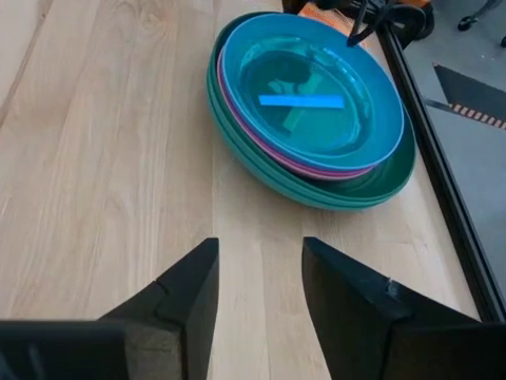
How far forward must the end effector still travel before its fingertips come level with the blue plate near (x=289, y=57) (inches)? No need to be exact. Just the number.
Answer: 12
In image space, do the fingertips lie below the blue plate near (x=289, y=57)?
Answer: yes
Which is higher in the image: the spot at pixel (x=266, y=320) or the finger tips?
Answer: the finger tips
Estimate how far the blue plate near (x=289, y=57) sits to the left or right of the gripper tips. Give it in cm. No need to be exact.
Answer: 6 to the right
